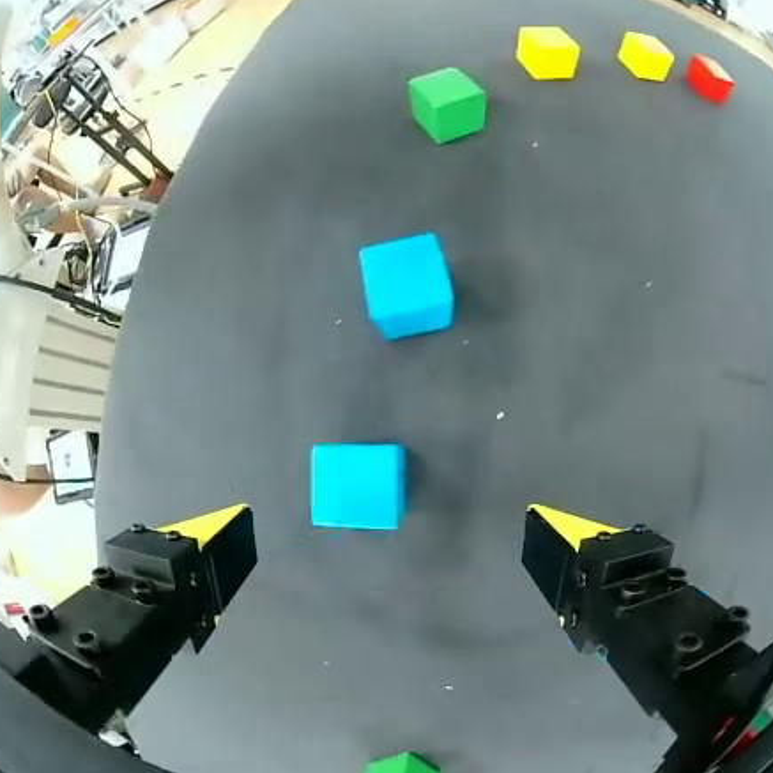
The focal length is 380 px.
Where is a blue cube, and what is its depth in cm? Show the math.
Position in the image: (358, 485)
Opposite edges: (310, 486), (405, 486)
Apparent span = 405 - 310 = 95 px
Actual span: about 3.3 cm
Distance from the camera = focal length * actual span / apparent span = 380 * 3.3 / 95 = 13.2 cm
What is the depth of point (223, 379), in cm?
16.8
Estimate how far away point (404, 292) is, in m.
0.131
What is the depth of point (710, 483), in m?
0.130
